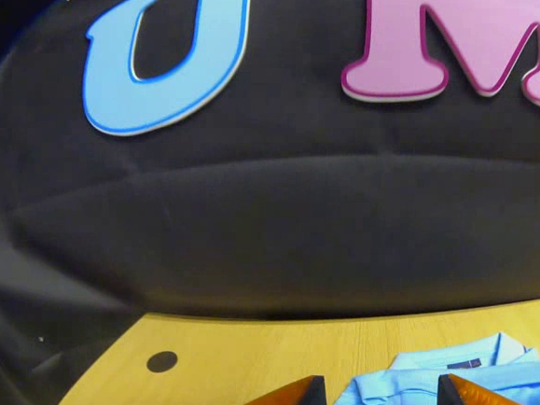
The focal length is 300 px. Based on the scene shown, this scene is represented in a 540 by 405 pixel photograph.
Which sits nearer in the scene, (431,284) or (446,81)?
(446,81)

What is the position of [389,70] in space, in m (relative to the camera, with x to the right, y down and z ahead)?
(0.099, -0.148, 0.247)

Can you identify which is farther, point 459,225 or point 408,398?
point 459,225

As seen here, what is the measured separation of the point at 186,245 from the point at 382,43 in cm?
34.8

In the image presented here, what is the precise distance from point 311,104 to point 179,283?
0.328m

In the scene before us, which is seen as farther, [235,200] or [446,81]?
[235,200]

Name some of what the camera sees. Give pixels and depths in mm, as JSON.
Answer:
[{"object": "wooden table", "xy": [236, 360], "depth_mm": 343}]

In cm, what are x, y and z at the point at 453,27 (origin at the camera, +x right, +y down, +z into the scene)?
(15.1, -20.9, 20.9)

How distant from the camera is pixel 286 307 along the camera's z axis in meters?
0.396

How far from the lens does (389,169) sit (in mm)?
285

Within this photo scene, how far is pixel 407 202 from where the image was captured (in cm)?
29.1

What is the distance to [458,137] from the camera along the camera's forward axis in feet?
0.830

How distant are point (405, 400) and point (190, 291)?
0.335m

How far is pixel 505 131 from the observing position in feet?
0.769

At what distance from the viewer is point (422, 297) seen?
333mm

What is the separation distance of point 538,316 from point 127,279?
637mm

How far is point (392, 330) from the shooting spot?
0.336 m

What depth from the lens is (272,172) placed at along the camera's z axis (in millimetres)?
321
